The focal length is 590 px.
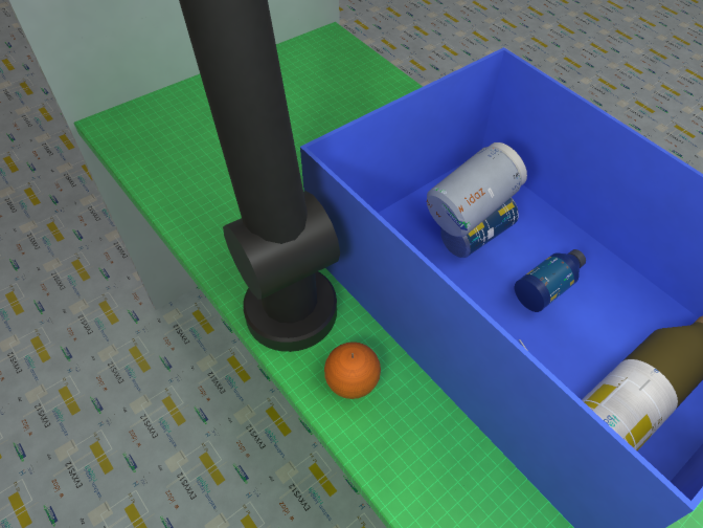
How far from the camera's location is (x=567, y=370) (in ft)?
2.713

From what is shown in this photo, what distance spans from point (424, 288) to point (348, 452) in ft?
0.779

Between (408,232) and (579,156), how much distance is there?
0.299 m

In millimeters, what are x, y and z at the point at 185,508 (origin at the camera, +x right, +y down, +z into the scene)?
(-363, 539, 1332)

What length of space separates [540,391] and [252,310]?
1.387 ft

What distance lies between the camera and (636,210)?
876 millimetres

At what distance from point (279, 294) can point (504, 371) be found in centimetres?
30.9

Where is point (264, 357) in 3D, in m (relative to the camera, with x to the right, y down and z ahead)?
(-0.122, 0.133, 0.846)

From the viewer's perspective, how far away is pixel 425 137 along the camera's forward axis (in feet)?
3.133

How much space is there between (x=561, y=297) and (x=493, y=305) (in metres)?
0.112

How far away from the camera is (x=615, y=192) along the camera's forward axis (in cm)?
89.2

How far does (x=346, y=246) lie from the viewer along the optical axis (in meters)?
0.832

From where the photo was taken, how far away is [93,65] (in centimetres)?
110.6

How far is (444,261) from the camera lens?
37.31 inches

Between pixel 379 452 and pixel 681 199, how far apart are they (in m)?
0.546

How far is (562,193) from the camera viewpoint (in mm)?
986

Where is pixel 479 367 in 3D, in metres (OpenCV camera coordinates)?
(0.153, 0.123, 0.691)

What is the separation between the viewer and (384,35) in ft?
8.177
